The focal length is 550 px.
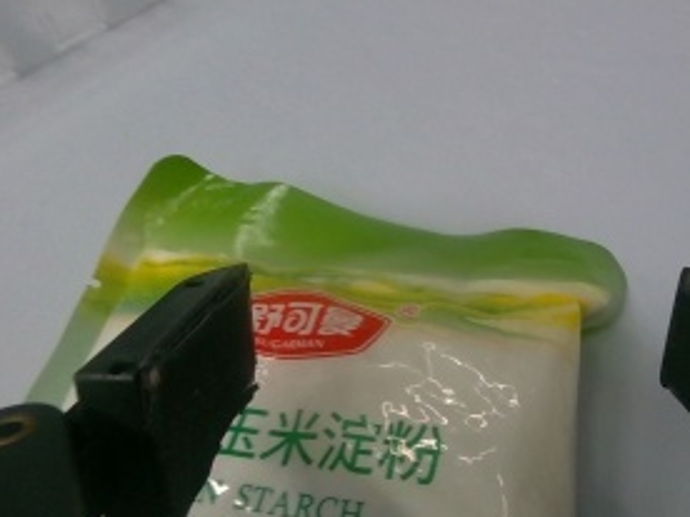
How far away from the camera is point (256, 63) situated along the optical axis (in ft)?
0.840

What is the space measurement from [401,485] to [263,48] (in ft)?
0.729

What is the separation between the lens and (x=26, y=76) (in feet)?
0.911

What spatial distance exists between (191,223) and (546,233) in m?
0.112

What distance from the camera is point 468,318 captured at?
0.119 metres

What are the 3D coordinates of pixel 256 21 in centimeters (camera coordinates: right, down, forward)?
(-4.3, -11.8, 28.0)

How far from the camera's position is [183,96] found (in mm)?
249

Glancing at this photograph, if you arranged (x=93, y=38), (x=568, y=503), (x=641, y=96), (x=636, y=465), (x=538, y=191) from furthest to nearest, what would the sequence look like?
(x=93, y=38)
(x=641, y=96)
(x=538, y=191)
(x=636, y=465)
(x=568, y=503)

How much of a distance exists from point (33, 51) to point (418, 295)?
0.241 m

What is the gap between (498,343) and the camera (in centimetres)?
11.3

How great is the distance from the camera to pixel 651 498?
11.9 cm

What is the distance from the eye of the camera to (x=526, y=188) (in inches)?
7.26

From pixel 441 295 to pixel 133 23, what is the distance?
0.816 feet

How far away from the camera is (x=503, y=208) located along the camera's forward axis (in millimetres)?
181

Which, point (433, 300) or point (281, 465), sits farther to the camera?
point (433, 300)

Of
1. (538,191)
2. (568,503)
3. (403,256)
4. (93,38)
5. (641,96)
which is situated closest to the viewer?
(568,503)

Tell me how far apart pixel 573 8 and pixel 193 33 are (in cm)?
18.4

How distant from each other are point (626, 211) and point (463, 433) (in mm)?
111

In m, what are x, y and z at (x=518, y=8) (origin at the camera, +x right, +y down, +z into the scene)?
(0.083, -0.119, 0.252)

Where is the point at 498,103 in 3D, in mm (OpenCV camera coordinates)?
(62, -62, 214)

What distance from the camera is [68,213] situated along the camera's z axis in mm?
213

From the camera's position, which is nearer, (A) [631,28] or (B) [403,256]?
(B) [403,256]

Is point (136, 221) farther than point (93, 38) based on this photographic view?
No
